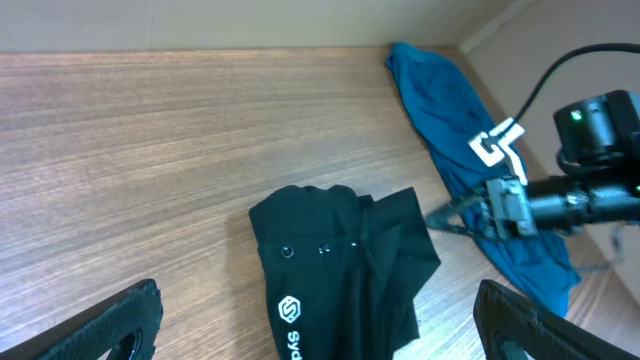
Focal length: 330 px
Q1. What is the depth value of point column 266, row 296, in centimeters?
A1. Approximately 33.1 cm.

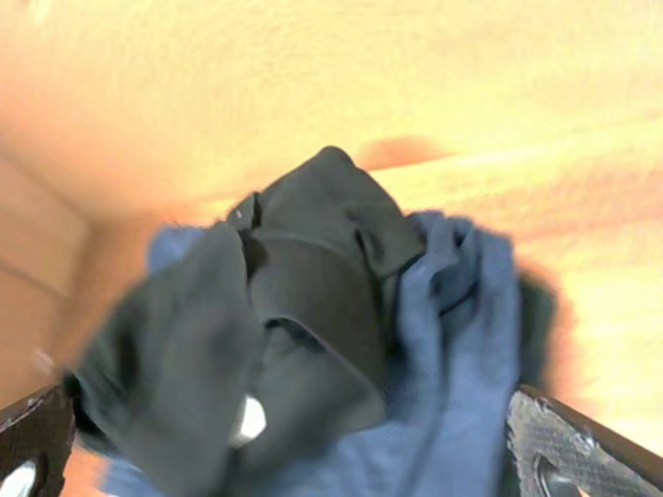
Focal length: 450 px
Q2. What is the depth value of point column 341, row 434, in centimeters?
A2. Approximately 24.8 cm.

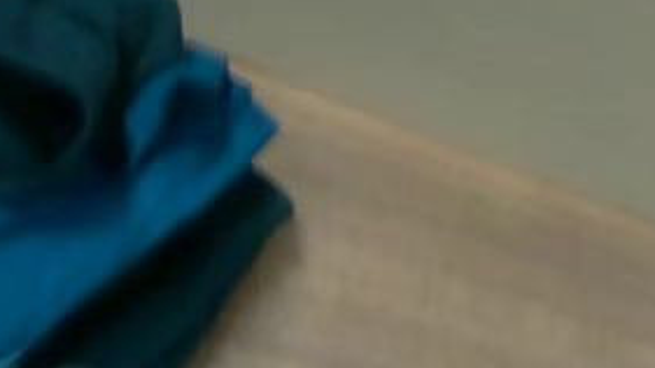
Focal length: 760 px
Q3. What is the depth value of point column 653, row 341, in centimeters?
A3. Approximately 50.1 cm.

